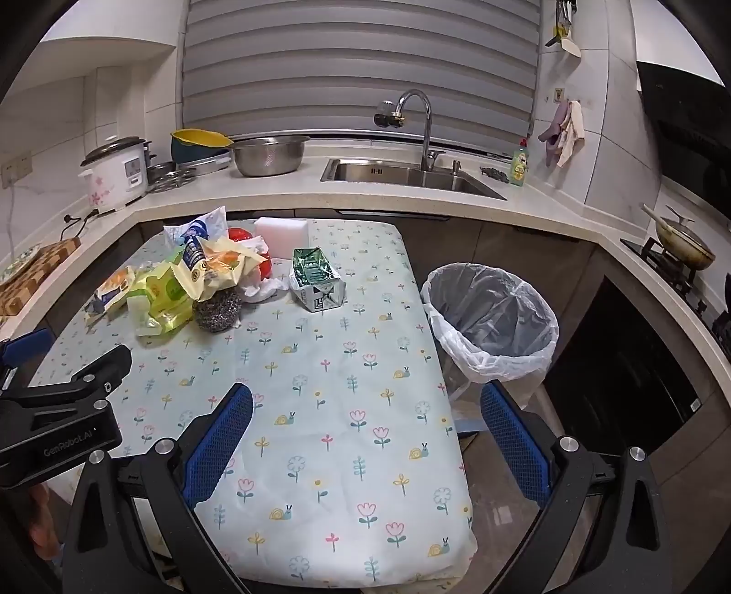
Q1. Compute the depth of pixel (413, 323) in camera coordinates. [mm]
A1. 384 millimeters from the camera.

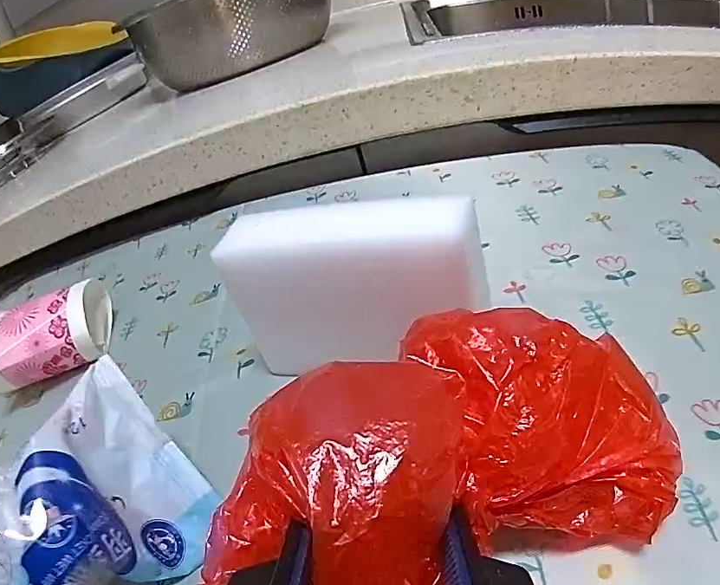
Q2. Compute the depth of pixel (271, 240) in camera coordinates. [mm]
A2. 199 millimeters from the camera.

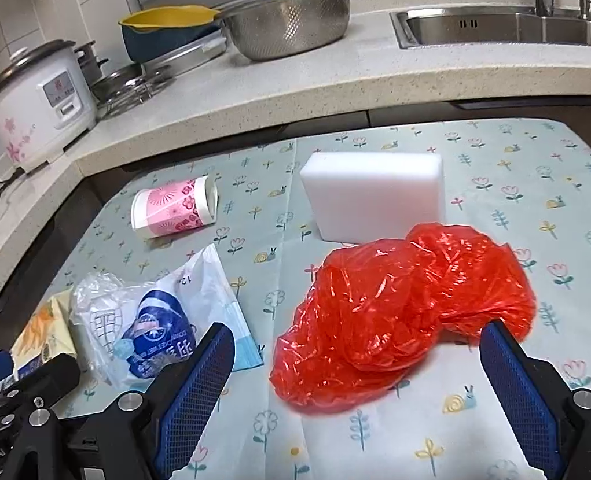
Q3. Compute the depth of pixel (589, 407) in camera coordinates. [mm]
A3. 56 millimeters from the camera.

